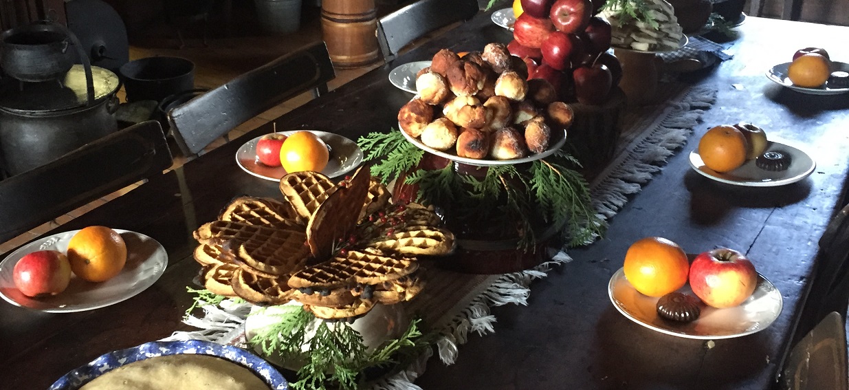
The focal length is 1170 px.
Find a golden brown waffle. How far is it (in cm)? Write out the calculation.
Position in the image: (353, 271)
Edges: (289, 280), (416, 263)
Apparent span = √((416 - 289)² + (280 - 263)²) = 128 px
Physical span ≈ 13.0 cm
Distance = focal length · physical span / apparent span = 1170 · 13.0 / 128 = 118.8 cm
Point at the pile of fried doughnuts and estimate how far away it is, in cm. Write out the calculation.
Position in the image: (483, 106)
Edges: (407, 103), (573, 115)
Apparent span = √((573 - 407)² + (115 - 103)²) = 166 px
Physical span ≈ 20.2 cm
Distance = focal length · physical span / apparent span = 1170 · 20.2 / 166 = 142.4 cm
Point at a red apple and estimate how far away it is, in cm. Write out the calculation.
Position in the image: (722, 277)
Edges: (689, 273), (757, 282)
Apparent span = √((757 - 689)² + (282 - 273)²) = 69 px
Physical span ≈ 8.0 cm
Distance = focal length · physical span / apparent span = 1170 · 8.0 / 69 = 135.7 cm
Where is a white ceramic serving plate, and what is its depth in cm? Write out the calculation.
Position in the image: (709, 316)
Edges: (614, 306), (777, 316)
Apparent span = √((777 - 614)² + (316 - 306)²) = 163 px
Physical span ≈ 19.4 cm
Distance = focal length · physical span / apparent span = 1170 · 19.4 / 163 = 139.3 cm
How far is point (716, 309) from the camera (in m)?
1.396
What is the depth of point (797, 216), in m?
1.648
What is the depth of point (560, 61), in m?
1.657
